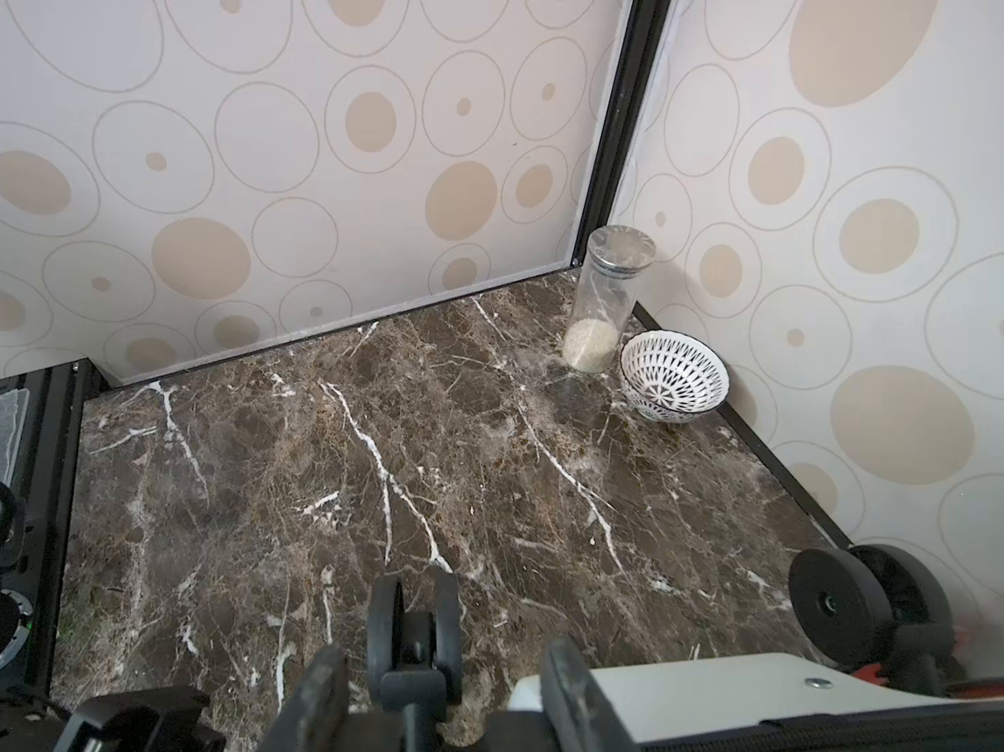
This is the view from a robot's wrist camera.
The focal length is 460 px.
The black wheel at [837, 595] is approximately 4.9 centimetres in width.
The z-distance from the camera to the black wheel at [837, 595] is 24.5 centimetres.
